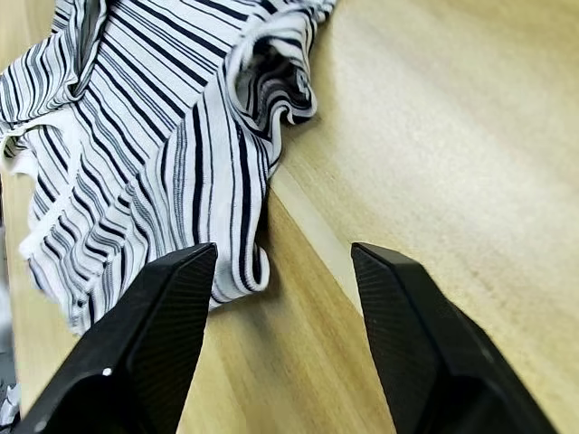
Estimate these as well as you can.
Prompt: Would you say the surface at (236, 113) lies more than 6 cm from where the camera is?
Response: Yes

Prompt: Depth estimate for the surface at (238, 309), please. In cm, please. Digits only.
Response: 12.4

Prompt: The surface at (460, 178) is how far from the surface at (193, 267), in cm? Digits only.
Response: 8.8

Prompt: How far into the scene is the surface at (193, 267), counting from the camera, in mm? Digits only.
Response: 80

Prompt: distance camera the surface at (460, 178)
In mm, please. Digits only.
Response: 88

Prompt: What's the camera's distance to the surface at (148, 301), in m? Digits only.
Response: 0.061

